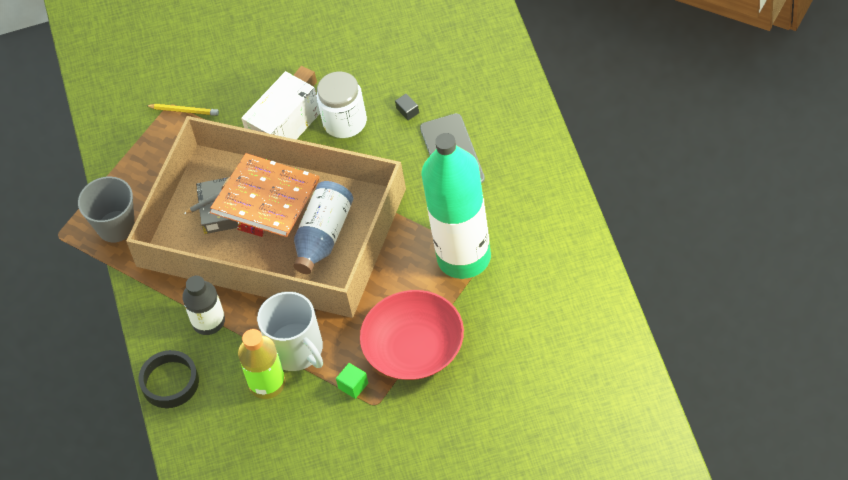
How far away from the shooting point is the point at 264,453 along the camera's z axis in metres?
3.27

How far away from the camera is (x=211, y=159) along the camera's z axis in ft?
11.78

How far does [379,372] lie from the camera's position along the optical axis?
3.33 metres

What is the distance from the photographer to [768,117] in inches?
181.12

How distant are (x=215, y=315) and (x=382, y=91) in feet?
1.74

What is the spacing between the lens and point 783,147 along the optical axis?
14.935 feet

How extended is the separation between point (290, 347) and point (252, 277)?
161 mm

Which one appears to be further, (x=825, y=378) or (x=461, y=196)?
(x=825, y=378)

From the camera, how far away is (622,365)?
3.29m

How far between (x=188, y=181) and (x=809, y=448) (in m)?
1.38

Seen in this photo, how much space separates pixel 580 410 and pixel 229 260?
0.64 meters

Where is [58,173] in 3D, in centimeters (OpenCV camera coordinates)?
(-80.9, -14.7, 471.7)

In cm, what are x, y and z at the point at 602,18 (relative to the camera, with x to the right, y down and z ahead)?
(40.2, -49.9, 480.2)

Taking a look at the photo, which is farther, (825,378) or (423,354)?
(825,378)

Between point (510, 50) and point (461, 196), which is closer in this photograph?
point (461, 196)

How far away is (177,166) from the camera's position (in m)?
3.55

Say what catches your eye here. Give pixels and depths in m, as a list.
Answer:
- mug [292, 330]: 3.383 m
- bottle [261, 365]: 3.244 m

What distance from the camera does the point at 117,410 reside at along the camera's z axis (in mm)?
4359
